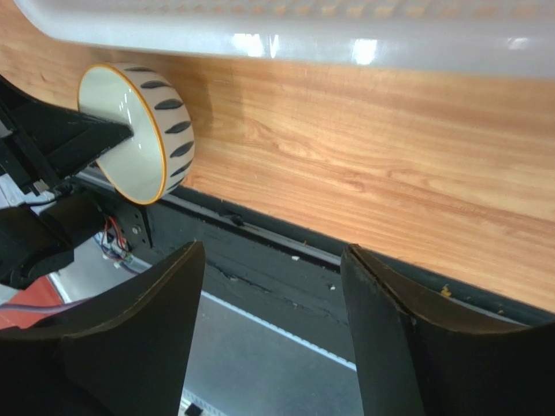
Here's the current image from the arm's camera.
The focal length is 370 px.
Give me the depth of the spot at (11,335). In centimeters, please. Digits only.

4.2

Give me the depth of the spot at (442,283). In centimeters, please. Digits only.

31.1

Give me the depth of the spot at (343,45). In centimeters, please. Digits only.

12.5

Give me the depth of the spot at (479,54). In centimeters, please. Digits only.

10.7

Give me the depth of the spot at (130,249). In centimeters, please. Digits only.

52.3

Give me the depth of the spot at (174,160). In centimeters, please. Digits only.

28.0

